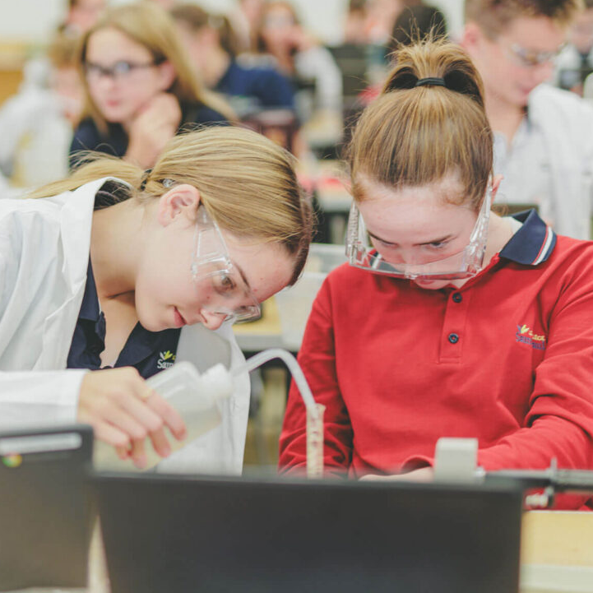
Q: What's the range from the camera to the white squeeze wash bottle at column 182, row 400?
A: Roughly 1.49 metres from the viewpoint.
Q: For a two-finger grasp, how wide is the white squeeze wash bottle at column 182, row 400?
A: roughly 0.08 metres
